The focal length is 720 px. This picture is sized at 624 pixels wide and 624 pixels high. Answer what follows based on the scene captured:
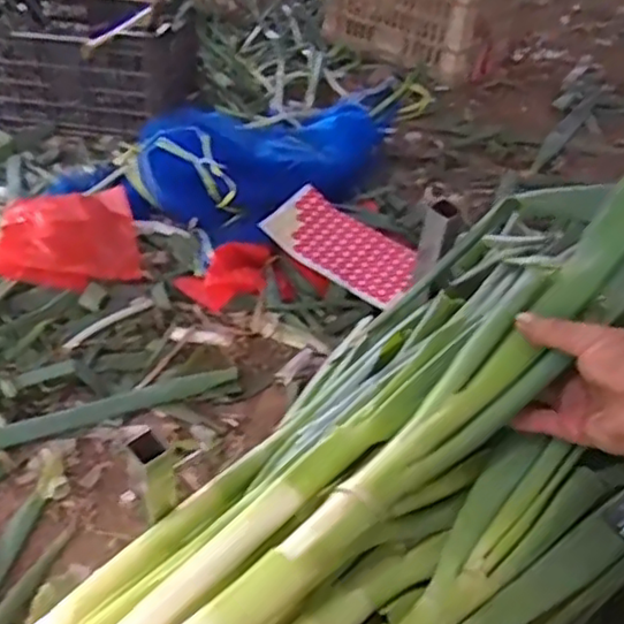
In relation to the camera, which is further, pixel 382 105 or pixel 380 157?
pixel 382 105

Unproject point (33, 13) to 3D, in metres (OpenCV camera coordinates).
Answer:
(-0.692, -0.742, 1.807)

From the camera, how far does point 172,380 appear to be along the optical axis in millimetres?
1125

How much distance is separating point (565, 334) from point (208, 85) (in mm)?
1640

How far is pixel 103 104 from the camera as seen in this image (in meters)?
1.628

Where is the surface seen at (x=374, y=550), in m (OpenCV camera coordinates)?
(0.042, 0.160, 0.480)

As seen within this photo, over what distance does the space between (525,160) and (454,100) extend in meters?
0.278

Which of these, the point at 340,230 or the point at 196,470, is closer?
the point at 196,470

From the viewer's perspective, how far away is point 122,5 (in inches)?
73.17

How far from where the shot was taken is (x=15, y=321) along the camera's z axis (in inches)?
44.30

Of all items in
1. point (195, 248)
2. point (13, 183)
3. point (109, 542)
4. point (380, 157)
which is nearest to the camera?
point (109, 542)

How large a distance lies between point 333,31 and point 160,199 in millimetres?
1119

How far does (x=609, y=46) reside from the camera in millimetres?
2579

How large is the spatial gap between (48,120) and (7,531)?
42.90 inches

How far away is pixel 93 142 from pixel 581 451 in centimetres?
146.5

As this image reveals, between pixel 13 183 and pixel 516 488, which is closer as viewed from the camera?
pixel 516 488

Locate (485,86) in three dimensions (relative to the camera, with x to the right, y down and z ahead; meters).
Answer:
(0.488, -0.634, 2.093)

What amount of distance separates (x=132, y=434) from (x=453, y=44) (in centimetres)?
148.7

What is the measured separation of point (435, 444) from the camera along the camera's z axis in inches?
18.64

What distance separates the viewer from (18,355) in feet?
3.634

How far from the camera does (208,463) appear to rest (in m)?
1.042

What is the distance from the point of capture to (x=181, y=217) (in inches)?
55.03

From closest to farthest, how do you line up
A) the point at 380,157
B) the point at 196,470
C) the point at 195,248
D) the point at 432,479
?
1. the point at 432,479
2. the point at 196,470
3. the point at 195,248
4. the point at 380,157
